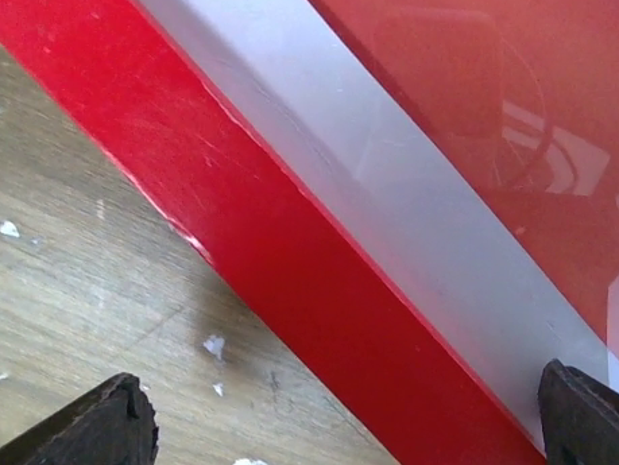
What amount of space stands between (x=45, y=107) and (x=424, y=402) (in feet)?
0.299

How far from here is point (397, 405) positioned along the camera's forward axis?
9.1 cm

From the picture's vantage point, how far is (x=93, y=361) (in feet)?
0.387

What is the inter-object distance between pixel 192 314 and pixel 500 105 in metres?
0.075

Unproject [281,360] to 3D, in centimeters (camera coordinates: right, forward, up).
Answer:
(-0.6, 11.3, -2.7)

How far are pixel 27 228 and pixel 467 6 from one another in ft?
0.320

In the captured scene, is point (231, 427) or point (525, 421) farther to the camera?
point (231, 427)

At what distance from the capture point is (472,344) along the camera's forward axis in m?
0.094

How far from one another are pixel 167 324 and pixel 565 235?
82 mm

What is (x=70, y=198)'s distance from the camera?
0.360ft

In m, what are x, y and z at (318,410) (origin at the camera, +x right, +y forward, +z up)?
(0.002, 0.114, -0.038)

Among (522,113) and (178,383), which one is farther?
(178,383)

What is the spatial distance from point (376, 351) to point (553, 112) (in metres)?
0.054

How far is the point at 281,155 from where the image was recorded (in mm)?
91

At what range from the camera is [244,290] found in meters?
0.090

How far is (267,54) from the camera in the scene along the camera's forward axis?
3.56 inches

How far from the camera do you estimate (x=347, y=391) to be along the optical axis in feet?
0.297

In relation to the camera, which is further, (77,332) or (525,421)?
(77,332)

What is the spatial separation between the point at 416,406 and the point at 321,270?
2.9 centimetres

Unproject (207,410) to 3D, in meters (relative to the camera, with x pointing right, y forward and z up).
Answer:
(-0.022, 0.118, -0.039)

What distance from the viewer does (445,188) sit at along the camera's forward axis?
0.318 feet
